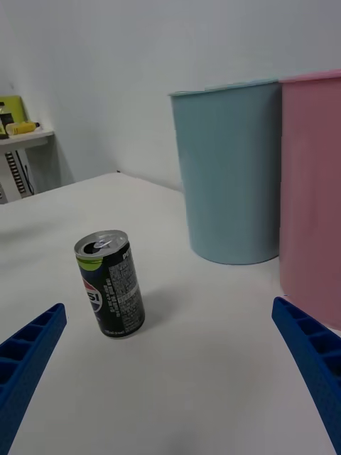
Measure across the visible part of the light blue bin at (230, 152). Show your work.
Physical span ≈ 21.8 cm
Edges: (225, 87), (248, 263)
Span in pixels = √((248 - 225)² + (263 - 87)²) = 177 px
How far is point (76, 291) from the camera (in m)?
0.377
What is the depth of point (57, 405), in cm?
23.5
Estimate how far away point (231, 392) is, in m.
0.226
